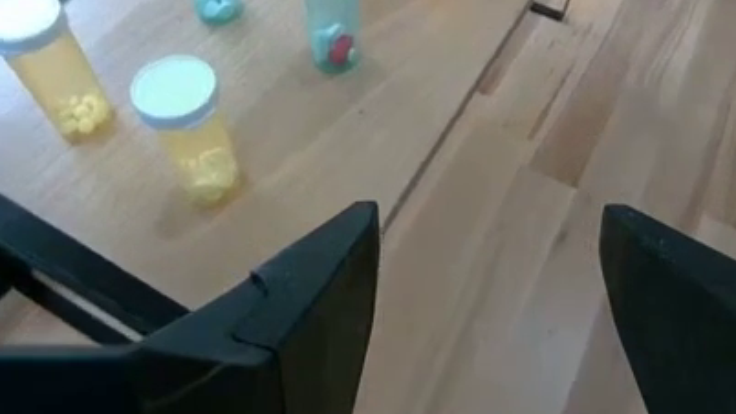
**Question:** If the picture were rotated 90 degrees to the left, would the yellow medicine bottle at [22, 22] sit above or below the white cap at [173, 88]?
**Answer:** below

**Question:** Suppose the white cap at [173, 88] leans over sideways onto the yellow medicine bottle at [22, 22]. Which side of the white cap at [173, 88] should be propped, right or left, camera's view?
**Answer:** left

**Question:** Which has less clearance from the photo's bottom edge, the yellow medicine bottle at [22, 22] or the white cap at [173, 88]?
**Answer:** the white cap

